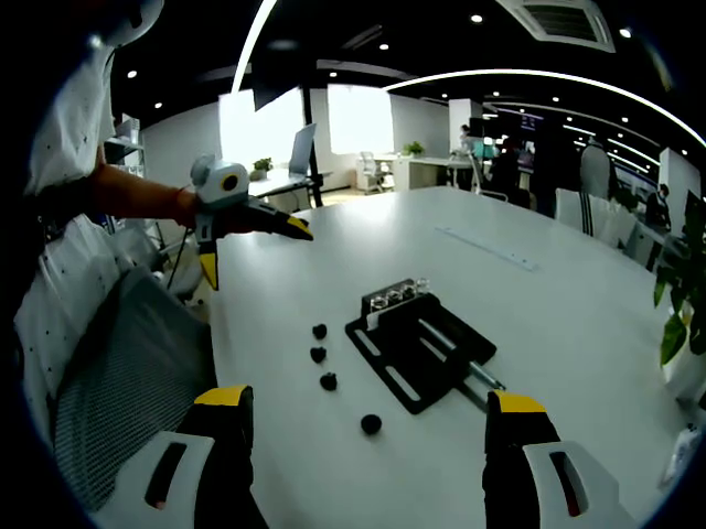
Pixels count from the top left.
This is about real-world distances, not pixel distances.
the spot at pixel <417, 260> → the spot at pixel <367, 129> length: 5.20 metres
spatial distance the spot at pixel <451, 169> to the spot at pixel <317, 90>: 3.16 metres
the spot at pixel <392, 173> depth (from camera): 4.34 metres
depth of the spot at pixel <417, 260>: 0.46 metres
the spot at pixel <317, 90> z-depth: 3.51 metres
the spot at pixel <367, 129> farther than the spot at pixel <265, 117> by: 1.23 metres
camera range to the spot at pixel <451, 169>: 3.79 metres
distance the spot at pixel <527, 312> to the spot at pixel <392, 173>: 4.63 metres
